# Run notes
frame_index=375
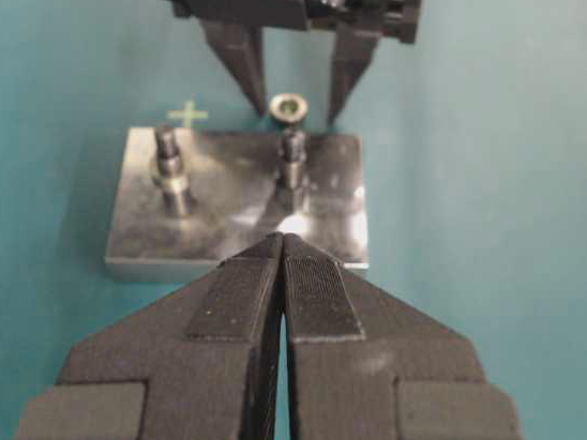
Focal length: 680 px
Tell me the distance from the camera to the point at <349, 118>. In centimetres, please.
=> Around 47.7 cm
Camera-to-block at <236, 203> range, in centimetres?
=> Around 39.9 cm
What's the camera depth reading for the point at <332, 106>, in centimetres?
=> Around 43.4 cm
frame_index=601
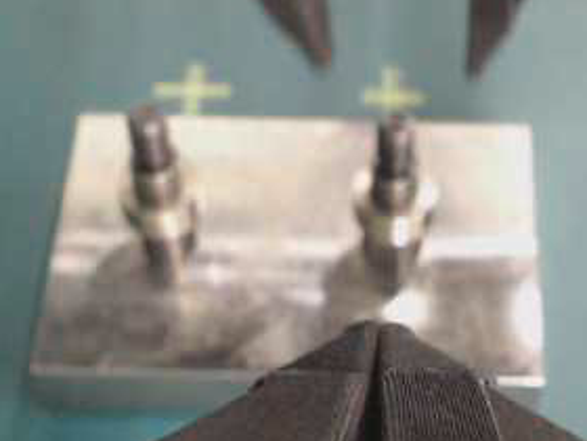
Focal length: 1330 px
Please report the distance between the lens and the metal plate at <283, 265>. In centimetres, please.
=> Around 40.1 cm
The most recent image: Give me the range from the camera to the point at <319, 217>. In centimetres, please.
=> Around 41.2 cm
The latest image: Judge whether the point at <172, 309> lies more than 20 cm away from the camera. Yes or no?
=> Yes
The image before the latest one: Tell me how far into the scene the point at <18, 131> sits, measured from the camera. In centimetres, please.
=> Around 46.5 cm
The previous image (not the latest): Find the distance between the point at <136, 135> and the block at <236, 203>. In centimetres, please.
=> Around 8.3 cm
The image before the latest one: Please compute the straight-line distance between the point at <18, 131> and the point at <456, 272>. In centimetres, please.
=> Around 30.4 cm
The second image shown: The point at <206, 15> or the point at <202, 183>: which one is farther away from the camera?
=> The point at <206, 15>
